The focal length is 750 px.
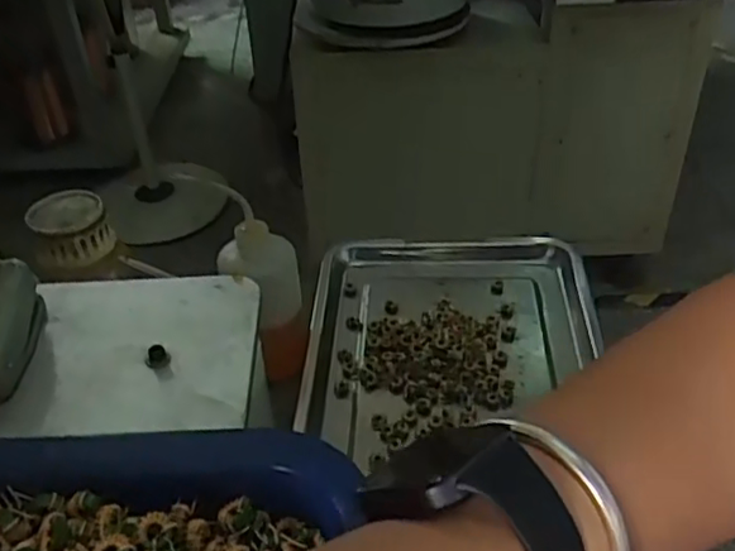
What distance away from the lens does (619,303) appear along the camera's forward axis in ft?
5.38

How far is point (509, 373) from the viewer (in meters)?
0.73

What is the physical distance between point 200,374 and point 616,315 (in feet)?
4.50

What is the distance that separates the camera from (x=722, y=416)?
259mm

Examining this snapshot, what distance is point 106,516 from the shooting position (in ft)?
0.92

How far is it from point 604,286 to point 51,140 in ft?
5.29

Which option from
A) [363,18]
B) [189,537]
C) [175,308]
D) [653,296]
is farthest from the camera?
[653,296]

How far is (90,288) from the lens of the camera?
44.5 centimetres

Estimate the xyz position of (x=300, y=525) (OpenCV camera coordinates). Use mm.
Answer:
(-26, 97, 290)

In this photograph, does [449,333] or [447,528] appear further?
[449,333]

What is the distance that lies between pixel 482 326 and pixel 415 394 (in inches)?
4.61

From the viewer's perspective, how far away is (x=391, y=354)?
752mm

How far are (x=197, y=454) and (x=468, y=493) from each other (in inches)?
5.55

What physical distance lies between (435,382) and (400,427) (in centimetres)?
6.3

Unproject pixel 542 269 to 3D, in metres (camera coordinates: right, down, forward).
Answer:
(0.198, -0.006, 0.851)

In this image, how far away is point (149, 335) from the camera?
1.347 ft

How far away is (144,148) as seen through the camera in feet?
6.94

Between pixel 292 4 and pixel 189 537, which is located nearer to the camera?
pixel 189 537

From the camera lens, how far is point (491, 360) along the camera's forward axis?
2.430 feet

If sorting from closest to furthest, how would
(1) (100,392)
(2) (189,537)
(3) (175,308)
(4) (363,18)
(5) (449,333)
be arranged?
(2) (189,537) → (1) (100,392) → (3) (175,308) → (5) (449,333) → (4) (363,18)

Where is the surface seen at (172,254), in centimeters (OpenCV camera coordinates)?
(-52.1, -5.6, 200.4)

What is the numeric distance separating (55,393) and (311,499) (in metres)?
0.17
